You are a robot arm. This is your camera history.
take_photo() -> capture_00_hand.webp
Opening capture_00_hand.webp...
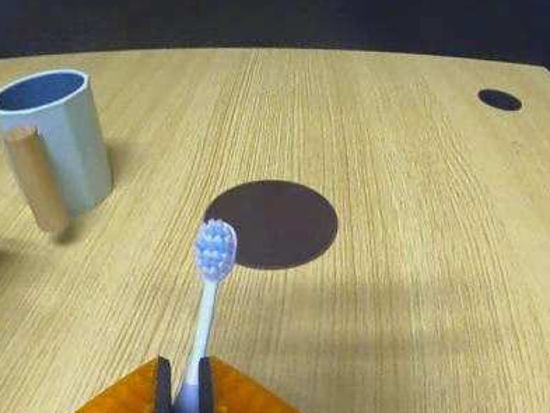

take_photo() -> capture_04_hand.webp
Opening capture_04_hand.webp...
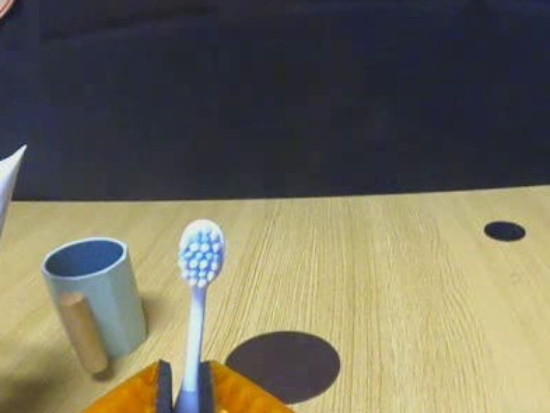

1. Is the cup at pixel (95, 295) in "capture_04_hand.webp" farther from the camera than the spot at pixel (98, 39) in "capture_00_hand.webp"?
Nope
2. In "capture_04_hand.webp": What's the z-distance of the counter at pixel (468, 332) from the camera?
13.3 inches
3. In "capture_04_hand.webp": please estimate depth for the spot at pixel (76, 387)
11.8 inches
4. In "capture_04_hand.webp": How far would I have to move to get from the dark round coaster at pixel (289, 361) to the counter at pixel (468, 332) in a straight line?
6.0 inches
